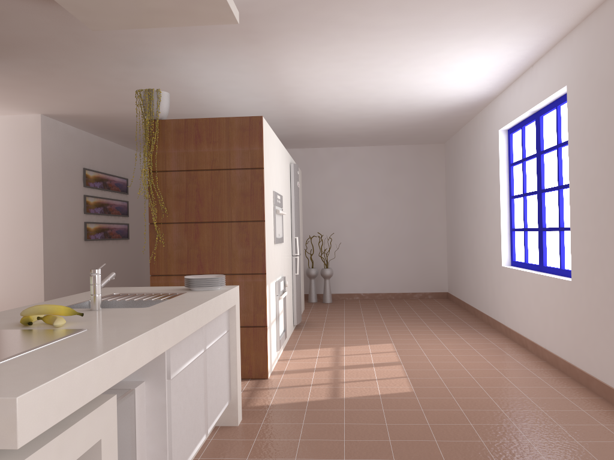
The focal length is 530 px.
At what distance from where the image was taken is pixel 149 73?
4564mm

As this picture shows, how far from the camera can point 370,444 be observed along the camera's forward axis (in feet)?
9.04

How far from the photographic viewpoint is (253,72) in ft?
15.1

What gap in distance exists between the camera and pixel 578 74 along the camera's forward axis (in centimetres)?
368

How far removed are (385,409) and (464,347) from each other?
195 centimetres

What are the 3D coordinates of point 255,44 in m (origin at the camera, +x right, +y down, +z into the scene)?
(-0.38, -1.37, 3.90)

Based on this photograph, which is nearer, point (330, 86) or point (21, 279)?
point (330, 86)

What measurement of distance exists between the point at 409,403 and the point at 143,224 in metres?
6.58

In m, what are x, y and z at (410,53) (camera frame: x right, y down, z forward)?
(0.81, -1.39, 4.17)

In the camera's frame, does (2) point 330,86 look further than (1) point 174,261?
Yes

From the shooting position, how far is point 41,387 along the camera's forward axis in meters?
1.10

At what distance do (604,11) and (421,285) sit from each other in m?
5.76

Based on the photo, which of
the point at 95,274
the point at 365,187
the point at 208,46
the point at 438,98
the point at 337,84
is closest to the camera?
the point at 95,274

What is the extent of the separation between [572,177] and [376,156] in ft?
16.3

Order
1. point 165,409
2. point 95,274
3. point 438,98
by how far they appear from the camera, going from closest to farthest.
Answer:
1. point 165,409
2. point 95,274
3. point 438,98

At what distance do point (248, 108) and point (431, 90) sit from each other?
197cm

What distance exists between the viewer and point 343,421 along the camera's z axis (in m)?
3.08

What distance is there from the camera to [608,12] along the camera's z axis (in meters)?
3.26

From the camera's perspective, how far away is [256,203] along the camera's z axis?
4032 millimetres

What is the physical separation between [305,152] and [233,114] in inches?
106

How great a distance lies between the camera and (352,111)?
242 inches

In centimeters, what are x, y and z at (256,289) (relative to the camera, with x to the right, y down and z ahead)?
(-38, 45, 403)
